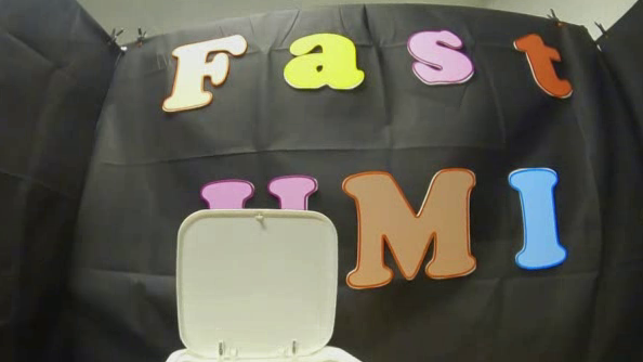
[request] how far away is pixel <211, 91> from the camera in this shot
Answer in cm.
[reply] 95.0 centimeters
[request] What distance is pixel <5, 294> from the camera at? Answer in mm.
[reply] 460 millimeters
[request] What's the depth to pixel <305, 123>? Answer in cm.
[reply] 87.9 centimeters
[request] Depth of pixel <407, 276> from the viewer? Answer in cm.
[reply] 76.7 centimeters
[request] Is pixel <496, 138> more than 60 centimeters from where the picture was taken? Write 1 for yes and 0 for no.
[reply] 1
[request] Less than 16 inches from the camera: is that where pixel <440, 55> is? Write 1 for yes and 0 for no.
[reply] 0
